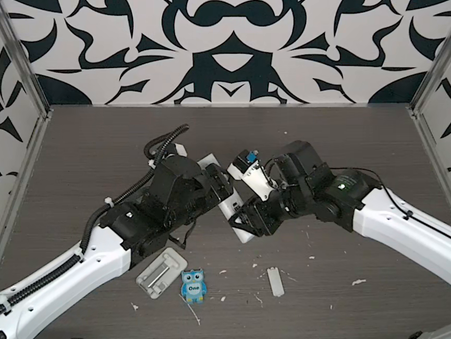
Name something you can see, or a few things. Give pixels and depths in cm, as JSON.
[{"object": "blue owl toy", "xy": [194, 287], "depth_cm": 85.7}, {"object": "white battery cover", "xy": [161, 273], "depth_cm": 87.7}]
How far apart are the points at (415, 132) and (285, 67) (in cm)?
44.7
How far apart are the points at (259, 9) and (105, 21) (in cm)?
40.9
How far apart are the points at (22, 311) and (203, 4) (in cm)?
82.3
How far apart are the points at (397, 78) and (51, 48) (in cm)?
102.0
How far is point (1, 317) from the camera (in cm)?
42.2
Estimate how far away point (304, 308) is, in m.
0.850
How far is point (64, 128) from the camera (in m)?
1.241
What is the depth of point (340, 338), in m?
0.812
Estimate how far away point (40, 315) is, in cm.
45.4
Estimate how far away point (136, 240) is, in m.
0.535
